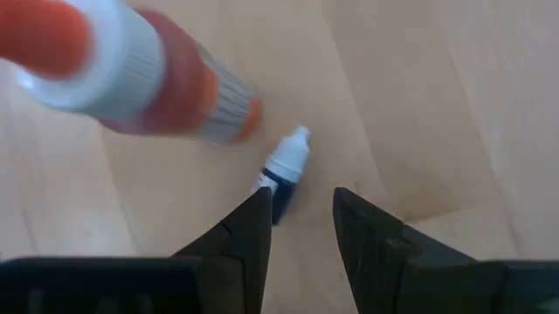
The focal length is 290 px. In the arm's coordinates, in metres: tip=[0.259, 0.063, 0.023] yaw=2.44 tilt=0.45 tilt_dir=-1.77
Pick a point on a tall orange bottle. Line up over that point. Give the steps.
Tall orange bottle: pixel (131, 80)
Spot straight below the gripper: (316, 195)
Gap right in the picture ≈ -0.033 m
Gap up in the picture ≈ 0.034 m
Picture right, in the arm's axes = (cos(yaw), sin(yaw)) = (cos(2.44), sin(2.44)) = (-0.764, 0.645)
Picture up, in the arm's axes = (-sin(yaw), cos(yaw)) = (-0.645, -0.764)
Move = gap right × picture right + gap up × picture up = -0.033 × (-0.764, 0.645) + 0.034 × (-0.645, -0.764) = (0.003, -0.047) m
New position = tip + move = (0.259, 0.063) + (0.003, -0.047) = (0.262, 0.016) m
Length of the move = √(0.003² + (-0.047)²) = 0.047 m
Lined up before the move (within 0.02 m)? 0.047 ≥ 0.02, so no
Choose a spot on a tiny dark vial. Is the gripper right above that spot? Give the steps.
Tiny dark vial: pixel (281, 171)
Spot straight below the gripper: (316, 195)
Gap right in the picture ≈ -0.015 m
Gap up in the picture ≈ 0.013 m
Picture right, in the arm's axes = (cos(yaw), sin(yaw)) = (cos(2.44), sin(2.44)) = (-0.764, 0.645)
Picture up, in the arm's axes = (-sin(yaw), cos(yaw)) = (-0.645, -0.764)
Move = gap right × picture right + gap up × picture up = -0.015 × (-0.764, 0.645) + 0.013 × (-0.645, -0.764) = (0.003, -0.020) m
New position = tip + move = (0.259, 0.063) + (0.003, -0.020) = (0.262, 0.043) m
Length of the move = √(0.003² + (-0.020)²) = 0.02022 m
Lined up (within 0.02 m)? 0.02022 ≥ 0.02, so no
